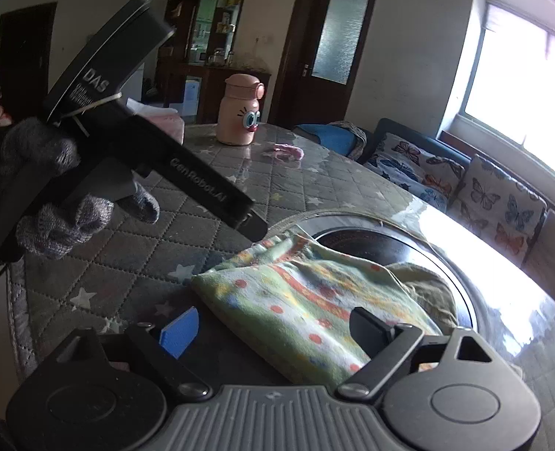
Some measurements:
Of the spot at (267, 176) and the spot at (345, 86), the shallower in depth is the spot at (267, 176).
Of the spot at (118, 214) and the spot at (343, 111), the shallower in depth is the spot at (118, 214).
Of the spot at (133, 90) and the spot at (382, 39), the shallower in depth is the spot at (382, 39).
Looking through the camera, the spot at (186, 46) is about 3.7 metres away.
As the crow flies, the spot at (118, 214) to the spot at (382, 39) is 2.3 metres.
